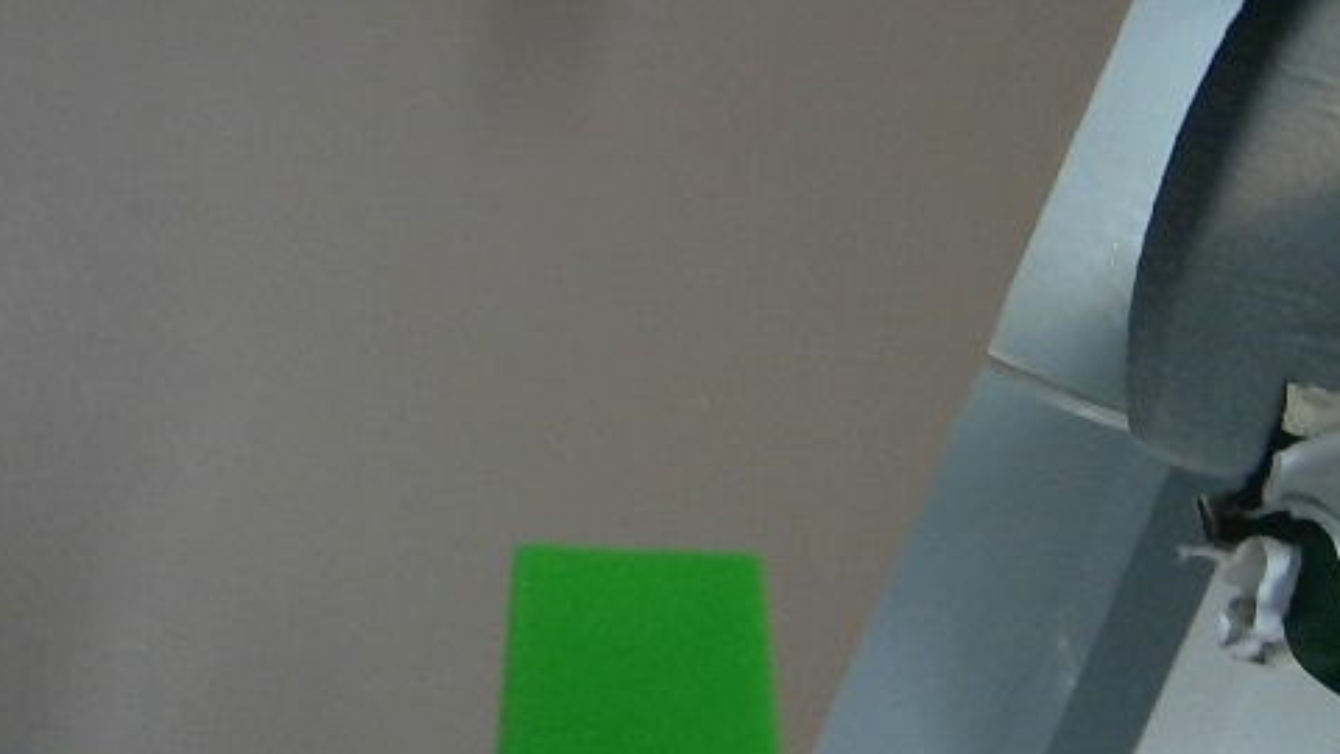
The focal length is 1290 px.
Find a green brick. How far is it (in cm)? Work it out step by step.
Location: (637, 749)
Endpoints: (503, 707), (774, 707)
Apparent span = 774 − 503 = 271 px
Physical span ≈ 3.0 cm
Depth = focal length × physical span / apparent span = 1290 × 3.0 / 271 = 14.3 cm
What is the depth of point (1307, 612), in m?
0.970
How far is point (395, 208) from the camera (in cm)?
38.9
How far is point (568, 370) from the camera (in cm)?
41.9
